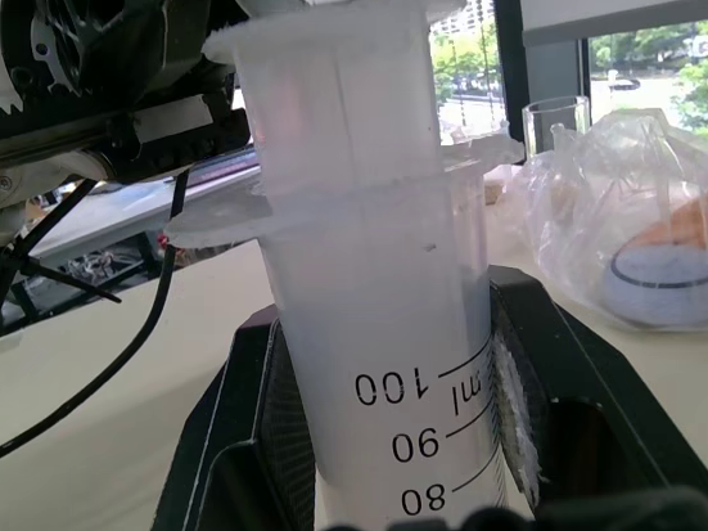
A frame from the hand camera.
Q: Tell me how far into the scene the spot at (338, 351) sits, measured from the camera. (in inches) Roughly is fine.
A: 3 inches
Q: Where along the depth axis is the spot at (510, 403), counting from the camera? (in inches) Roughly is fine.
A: 3 inches
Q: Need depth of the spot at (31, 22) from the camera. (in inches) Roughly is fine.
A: 4 inches
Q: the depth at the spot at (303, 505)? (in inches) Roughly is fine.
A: 3 inches
